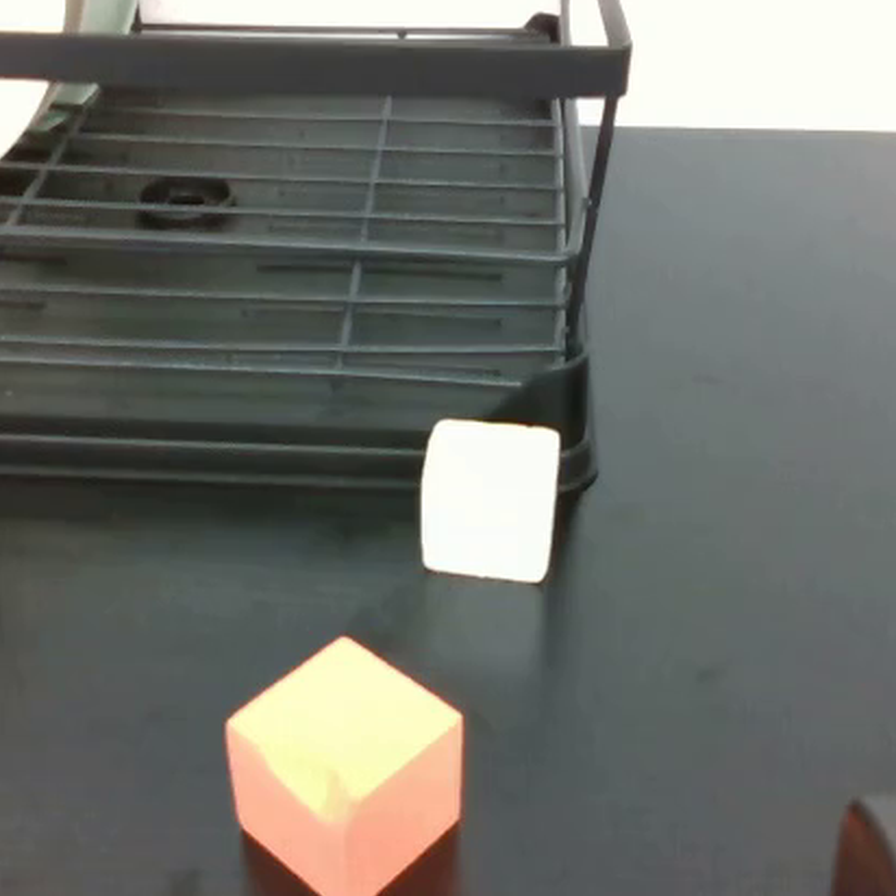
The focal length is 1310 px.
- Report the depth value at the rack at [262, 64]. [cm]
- Roughly 34cm
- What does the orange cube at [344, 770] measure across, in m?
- Roughly 0.05m
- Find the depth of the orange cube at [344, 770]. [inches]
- Roughly 11in
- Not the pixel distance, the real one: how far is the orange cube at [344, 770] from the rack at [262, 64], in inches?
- Roughly 7in
